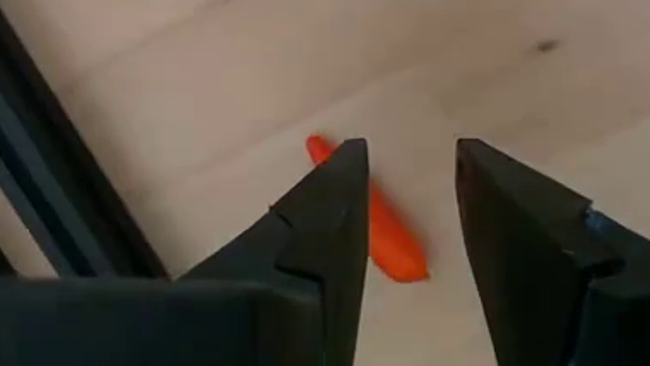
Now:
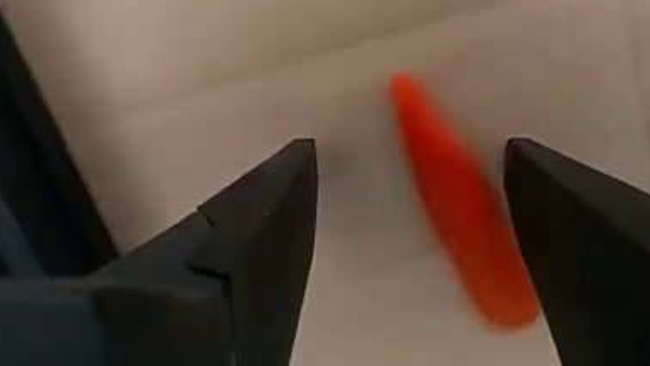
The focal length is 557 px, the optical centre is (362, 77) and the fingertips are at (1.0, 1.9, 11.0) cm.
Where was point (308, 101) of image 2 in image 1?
[266, 162]
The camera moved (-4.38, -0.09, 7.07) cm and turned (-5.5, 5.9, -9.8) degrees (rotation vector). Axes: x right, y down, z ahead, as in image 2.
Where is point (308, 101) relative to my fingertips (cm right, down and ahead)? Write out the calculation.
Same point in image 1: (266, 162)
Lens distortion: small
Without the rotation = (266, 162) rotated by (5.5, -5.9, 9.8) degrees = (198, 87)
Parallax in x = 198 - 308 = -110 px
Pixels from centre = 198 - 362 = -164 px
Depth = (focal length × move right - pixels from centre × move ahead) / parallax = (557 × (-4.38) - (-164) × 7.07) / (-110) = (-2439.66 - (-1159.48)) / (-110) = -1280.18 / (-110) = 11.6 cm
Right of the camera = (x - centre x) × depth / focal length = (308 - 362) × 11.6 / 557 = -1.1 cm
Down from the camera = (y - centre y) × depth / focal length = (101 - 77) × 11.6 / 557 = 0.5 cm
Offset = (right, down, depth) - fingertips = (-1.1, 0.5, 11.6) - (1.0, 1.9, 11.0) = (-2.1, -1.4, 0.6) cm
Between the fingers? maybe
